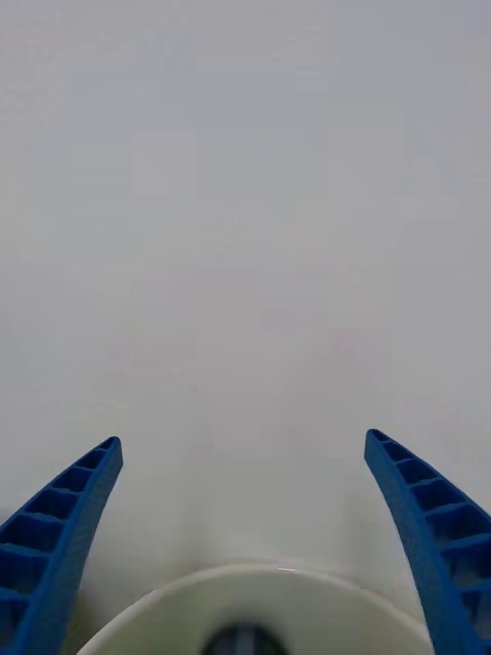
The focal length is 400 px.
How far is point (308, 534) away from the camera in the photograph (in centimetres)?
21.7

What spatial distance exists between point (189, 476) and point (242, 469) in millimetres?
33

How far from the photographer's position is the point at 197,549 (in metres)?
0.238

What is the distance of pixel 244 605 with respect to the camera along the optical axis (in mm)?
230

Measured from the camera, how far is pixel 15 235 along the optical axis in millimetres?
225

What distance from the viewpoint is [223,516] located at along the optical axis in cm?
22.8

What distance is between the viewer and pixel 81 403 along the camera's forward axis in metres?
0.235

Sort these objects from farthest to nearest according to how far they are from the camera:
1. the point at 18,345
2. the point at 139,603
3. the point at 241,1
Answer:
the point at 18,345
the point at 139,603
the point at 241,1

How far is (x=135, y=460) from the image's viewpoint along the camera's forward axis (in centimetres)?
23.3

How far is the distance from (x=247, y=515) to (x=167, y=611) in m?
0.068

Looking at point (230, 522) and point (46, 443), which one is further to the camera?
point (46, 443)

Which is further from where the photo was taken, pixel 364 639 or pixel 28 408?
pixel 28 408

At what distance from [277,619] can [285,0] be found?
1.044 feet

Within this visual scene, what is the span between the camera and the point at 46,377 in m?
0.237

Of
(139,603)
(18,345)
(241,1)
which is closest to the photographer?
(241,1)

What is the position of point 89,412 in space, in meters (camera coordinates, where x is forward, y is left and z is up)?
(0.235, 0.091, -0.050)

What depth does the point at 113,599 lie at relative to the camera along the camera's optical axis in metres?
0.263

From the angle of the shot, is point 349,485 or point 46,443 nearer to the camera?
point 349,485

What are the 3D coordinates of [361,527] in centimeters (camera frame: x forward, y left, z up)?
(20.9, -6.2, -10.5)

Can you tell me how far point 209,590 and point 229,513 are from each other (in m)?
0.047

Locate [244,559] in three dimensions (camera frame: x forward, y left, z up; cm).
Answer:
(23.1, -0.1, -13.4)

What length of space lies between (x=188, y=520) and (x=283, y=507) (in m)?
0.059

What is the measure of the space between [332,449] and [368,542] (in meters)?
0.055
